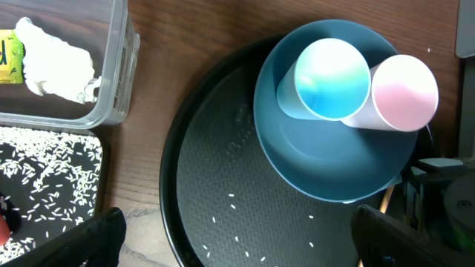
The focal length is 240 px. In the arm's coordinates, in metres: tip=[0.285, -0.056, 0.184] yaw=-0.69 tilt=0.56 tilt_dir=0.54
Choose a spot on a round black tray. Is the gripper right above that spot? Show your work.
Round black tray: pixel (220, 177)
Going straight down, the gripper lands at: (205, 173)
Offset right in the picture: about 0.017 m
Offset up in the picture: about -0.005 m
Picture right, in the arm's axes = (cos(yaw), sin(yaw)) = (cos(-0.69), sin(-0.69)) = (0.771, -0.637)
Picture up, in the arm's axes = (-sin(yaw), cos(yaw)) = (0.637, 0.771)
Move = offset right * picture right + offset up * picture up = 0.017 * (0.771, -0.637) + (-0.005) * (0.637, 0.771) = (0.010, -0.015) m
New position = tip + move = (0.285, -0.056) + (0.010, -0.015) = (0.295, -0.071) m
Distance to move = sqrt(0.010^2 + (-0.015)^2) = 0.018 m
Lined up (within 0.02 m)? 0.018 < 0.02, so yes
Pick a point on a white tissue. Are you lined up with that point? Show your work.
White tissue: pixel (58, 70)
Going straight down, the gripper lands at: (205, 173)
Offset right in the picture: about -0.146 m
Offset up in the picture: about 0.104 m
Picture right, in the arm's axes = (cos(yaw), sin(yaw)) = (cos(-0.69), sin(-0.69)) = (0.771, -0.637)
Picture up, in the arm's axes = (-sin(yaw), cos(yaw)) = (0.637, 0.771)
Move = offset right * picture right + offset up * picture up = -0.146 * (0.771, -0.637) + 0.104 * (0.637, 0.771) = (-0.046, 0.173) m
New position = tip + move = (0.285, -0.056) + (-0.046, 0.173) = (0.239, 0.117) m
Distance to move = sqrt((-0.046)^2 + 0.173^2) = 0.179 m
Lined up (within 0.02 m)? 0.179 >= 0.02, so no
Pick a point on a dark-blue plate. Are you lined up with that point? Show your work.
Dark-blue plate: pixel (338, 162)
Going straight down, the gripper lands at: (205, 173)
Offset right in the picture: about 0.166 m
Offset up in the picture: about 0.013 m
Picture right, in the arm's axes = (cos(yaw), sin(yaw)) = (cos(-0.69), sin(-0.69)) = (0.771, -0.637)
Picture up, in the arm's axes = (-sin(yaw), cos(yaw)) = (0.637, 0.771)
Move = offset right * picture right + offset up * picture up = 0.166 * (0.771, -0.637) + 0.013 * (0.637, 0.771) = (0.136, -0.096) m
New position = tip + move = (0.285, -0.056) + (0.136, -0.096) = (0.421, -0.152) m
Distance to move = sqrt(0.136^2 + (-0.096)^2) = 0.166 m
Lined up (within 0.02 m)? 0.166 >= 0.02, so no
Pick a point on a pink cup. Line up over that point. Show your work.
Pink cup: pixel (399, 107)
Going straight down, the gripper lands at: (205, 173)
Offset right in the picture: about 0.181 m
Offset up in the picture: about 0.069 m
Picture right, in the arm's axes = (cos(yaw), sin(yaw)) = (cos(-0.69), sin(-0.69)) = (0.771, -0.637)
Picture up, in the arm's axes = (-sin(yaw), cos(yaw)) = (0.637, 0.771)
Move = offset right * picture right + offset up * picture up = 0.181 * (0.771, -0.637) + 0.069 * (0.637, 0.771) = (0.184, -0.062) m
New position = tip + move = (0.285, -0.056) + (0.184, -0.062) = (0.469, -0.118) m
Distance to move = sqrt(0.184^2 + (-0.062)^2) = 0.194 m
Lined up before the move (within 0.02 m)? 0.194 >= 0.02, so no
